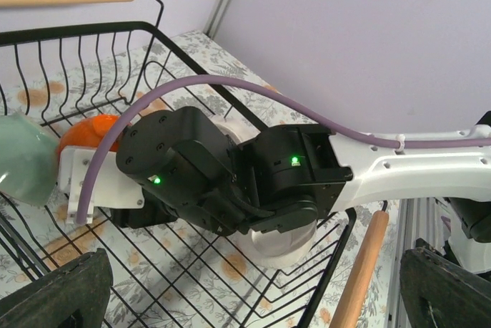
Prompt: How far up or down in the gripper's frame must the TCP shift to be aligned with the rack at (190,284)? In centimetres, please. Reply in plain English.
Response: The up/down offset of the rack at (190,284) from the tool axis, in gripper coordinates, is 25.7 cm down.

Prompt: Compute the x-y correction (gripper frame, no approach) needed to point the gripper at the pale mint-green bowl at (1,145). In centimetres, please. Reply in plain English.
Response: The alignment correction needed for the pale mint-green bowl at (1,145) in gripper coordinates is 24.4 cm to the left and 4.6 cm down.

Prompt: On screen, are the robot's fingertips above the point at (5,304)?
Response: Yes.

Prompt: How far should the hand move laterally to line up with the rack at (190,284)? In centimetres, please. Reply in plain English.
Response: The left-right offset of the rack at (190,284) with respect to the end effector is 8.1 cm to the left.

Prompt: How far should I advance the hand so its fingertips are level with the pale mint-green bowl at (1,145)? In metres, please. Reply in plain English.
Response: The along-axis distance from the fingertips to the pale mint-green bowl at (1,145) works out to 0.198 m.

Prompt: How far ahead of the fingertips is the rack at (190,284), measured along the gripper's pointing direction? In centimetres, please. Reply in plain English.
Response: In the gripper's forward direction, the gap from the tips to the rack at (190,284) measures 22.6 cm.

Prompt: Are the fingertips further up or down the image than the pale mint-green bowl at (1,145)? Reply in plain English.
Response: The fingertips are further down in the image.

